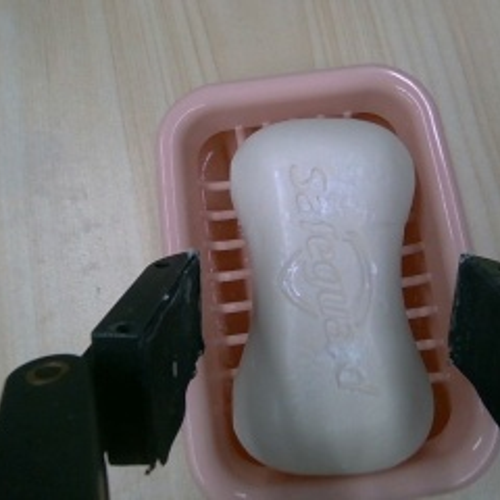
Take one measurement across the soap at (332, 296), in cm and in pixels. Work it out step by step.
Real span ≈ 9.0 cm
Opposite edges: (332, 119), (332, 473)
Span in the image = 473 - 119 = 354 px
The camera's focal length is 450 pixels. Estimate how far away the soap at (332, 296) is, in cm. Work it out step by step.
Distance = focal length * real span / span in the image = 450 * 9.0 / 354 = 11.4 cm
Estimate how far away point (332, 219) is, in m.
0.113
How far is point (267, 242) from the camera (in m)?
0.114
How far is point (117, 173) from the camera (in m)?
0.166
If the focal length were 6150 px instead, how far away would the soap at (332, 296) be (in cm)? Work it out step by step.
Distance = focal length * real span / span in the image = 6150 * 9.0 / 354 = 156.4 cm
